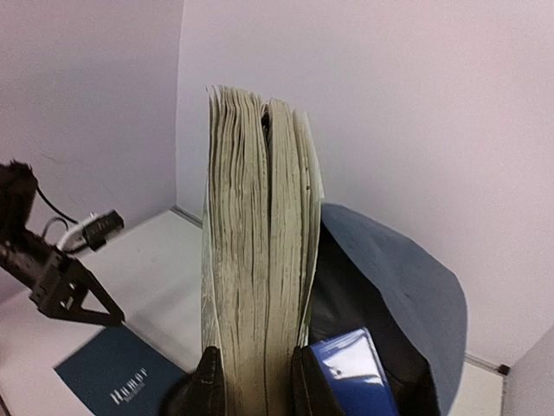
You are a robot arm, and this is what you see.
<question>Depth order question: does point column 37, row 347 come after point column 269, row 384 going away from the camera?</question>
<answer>Yes</answer>
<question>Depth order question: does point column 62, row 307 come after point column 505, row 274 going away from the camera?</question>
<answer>No</answer>
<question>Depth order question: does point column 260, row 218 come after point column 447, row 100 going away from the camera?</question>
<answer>No</answer>
